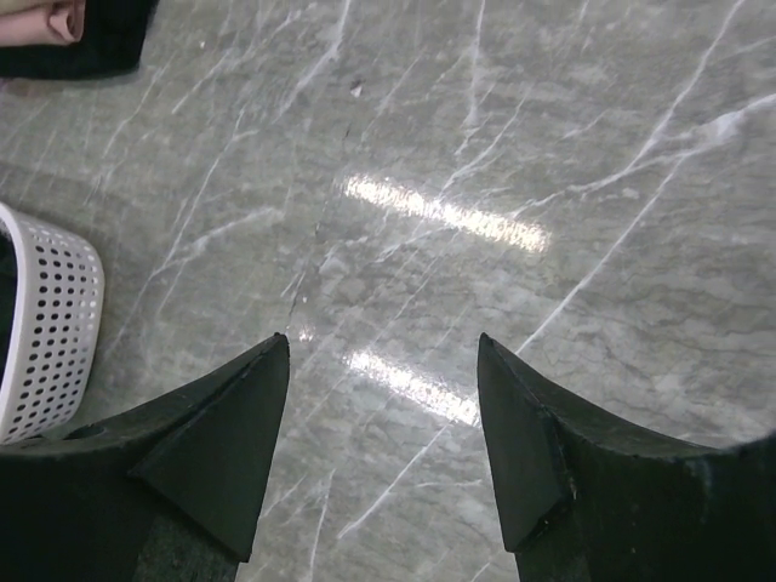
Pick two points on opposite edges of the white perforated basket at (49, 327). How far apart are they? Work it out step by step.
Actual span: about 18.9 cm
Edge pixels: (52, 226), (52, 428)
Span in the image = 428 - 226 = 202 px
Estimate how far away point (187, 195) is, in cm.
42.1
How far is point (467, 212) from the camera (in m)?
0.31
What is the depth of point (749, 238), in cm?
24.3
